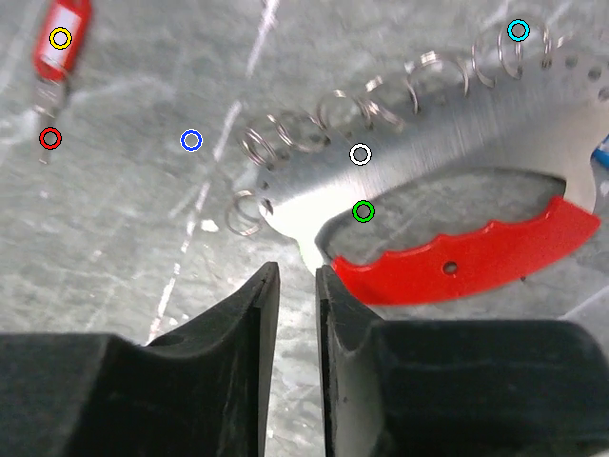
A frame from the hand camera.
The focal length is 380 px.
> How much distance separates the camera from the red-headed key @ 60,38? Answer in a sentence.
The estimated depth of the red-headed key @ 60,38 from the camera is 19.2 centimeters.
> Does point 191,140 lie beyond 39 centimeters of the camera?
no
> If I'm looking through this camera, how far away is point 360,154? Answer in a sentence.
The distance from the camera to point 360,154 is 17.0 centimeters.
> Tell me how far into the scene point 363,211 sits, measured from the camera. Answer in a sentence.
The estimated depth of point 363,211 from the camera is 17.4 centimeters.
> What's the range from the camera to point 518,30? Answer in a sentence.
From the lens, point 518,30 is about 14.9 centimeters away.
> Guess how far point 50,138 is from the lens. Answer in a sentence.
The camera is separated from point 50,138 by 20.7 centimeters.
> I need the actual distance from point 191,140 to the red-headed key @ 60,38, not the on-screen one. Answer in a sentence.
Measured in 3D, the distance from point 191,140 to the red-headed key @ 60,38 is 8.8 centimeters.
